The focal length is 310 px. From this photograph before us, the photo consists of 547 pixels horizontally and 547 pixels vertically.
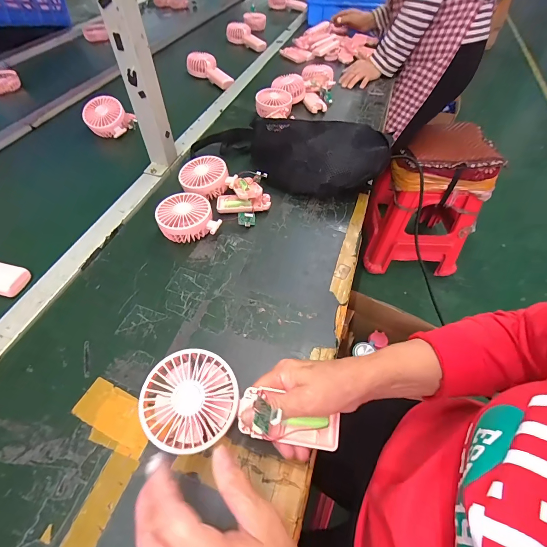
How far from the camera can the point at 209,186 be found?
0.54 meters

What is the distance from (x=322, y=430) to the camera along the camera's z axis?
29.5 centimetres

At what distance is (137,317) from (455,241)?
120.1cm

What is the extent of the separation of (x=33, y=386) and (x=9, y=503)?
0.382ft

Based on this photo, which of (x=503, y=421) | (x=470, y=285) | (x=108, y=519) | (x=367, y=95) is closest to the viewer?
(x=503, y=421)

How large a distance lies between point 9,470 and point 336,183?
0.57m

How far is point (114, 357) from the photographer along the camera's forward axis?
0.39 metres

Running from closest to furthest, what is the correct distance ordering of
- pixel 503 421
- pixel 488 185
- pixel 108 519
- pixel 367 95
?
1. pixel 503 421
2. pixel 108 519
3. pixel 367 95
4. pixel 488 185

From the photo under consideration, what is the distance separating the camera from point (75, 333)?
407 millimetres

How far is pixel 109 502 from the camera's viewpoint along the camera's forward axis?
0.30m

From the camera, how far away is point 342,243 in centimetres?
51.1

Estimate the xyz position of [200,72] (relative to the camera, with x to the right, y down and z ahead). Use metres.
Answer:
(-0.206, -0.564, 0.863)

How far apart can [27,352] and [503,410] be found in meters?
0.52

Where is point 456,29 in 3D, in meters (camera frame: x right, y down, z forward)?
(0.512, -0.681, 0.859)

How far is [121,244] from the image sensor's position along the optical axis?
50.5 centimetres

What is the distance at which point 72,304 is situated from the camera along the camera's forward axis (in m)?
0.43

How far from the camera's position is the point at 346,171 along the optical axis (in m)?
0.53

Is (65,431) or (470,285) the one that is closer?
(65,431)

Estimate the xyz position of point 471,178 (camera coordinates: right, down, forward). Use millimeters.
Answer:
(652, -312, 1015)

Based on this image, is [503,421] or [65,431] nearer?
[503,421]

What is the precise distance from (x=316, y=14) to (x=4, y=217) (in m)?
1.22

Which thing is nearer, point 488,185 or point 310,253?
point 310,253

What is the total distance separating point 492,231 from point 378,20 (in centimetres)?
104.1
